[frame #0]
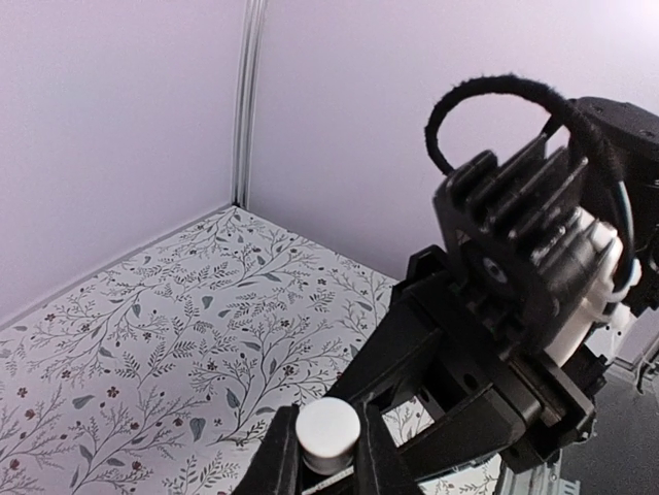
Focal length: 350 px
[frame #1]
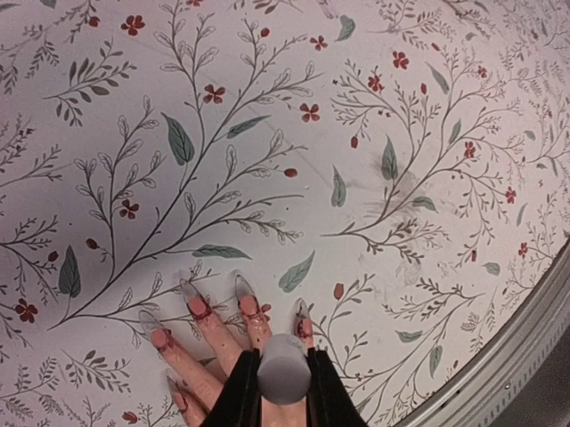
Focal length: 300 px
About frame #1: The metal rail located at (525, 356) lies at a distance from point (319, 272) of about thirty-one centimetres.
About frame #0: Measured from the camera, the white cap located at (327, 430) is eight centimetres away.
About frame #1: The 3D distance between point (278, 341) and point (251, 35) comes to eighteen centimetres.
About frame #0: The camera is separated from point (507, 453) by eleven centimetres.
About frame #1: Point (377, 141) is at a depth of twenty centimetres.
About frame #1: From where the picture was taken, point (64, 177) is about fifteen centimetres away.
